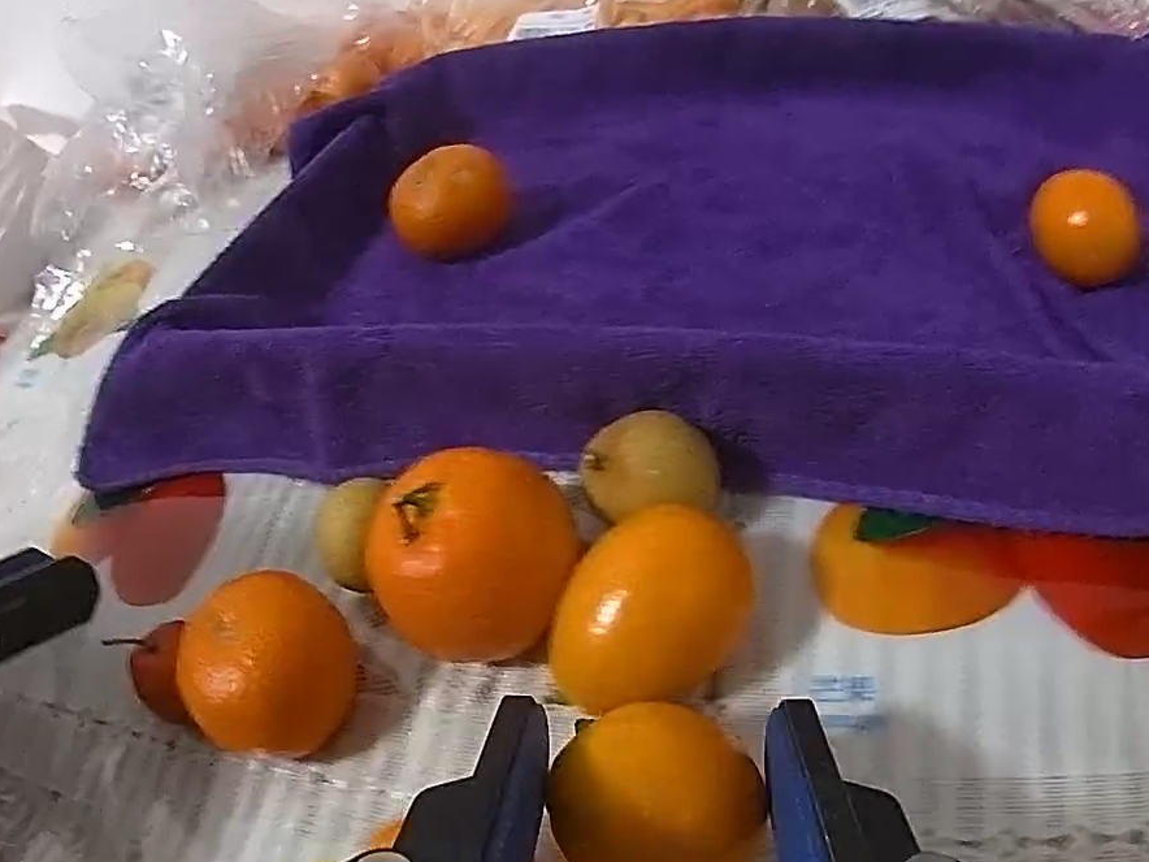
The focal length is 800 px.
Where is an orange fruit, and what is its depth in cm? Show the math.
Pixel: (471, 540)
Edge pixels: (424, 650), (512, 455)
Apparent size = √((512 - 424)² + (650 - 455)²) = 214 px
Actual size ≈ 4.1 cm
Distance from the camera = focal length · actual size / apparent size = 800 · 4.1 / 214 = 15.3 cm
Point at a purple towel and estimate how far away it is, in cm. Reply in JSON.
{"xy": [767, 229], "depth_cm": 23.2}
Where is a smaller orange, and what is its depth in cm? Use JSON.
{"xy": [449, 199], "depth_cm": 23.5}
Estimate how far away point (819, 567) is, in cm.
16.1
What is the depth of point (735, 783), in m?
0.104
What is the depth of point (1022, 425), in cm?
14.0
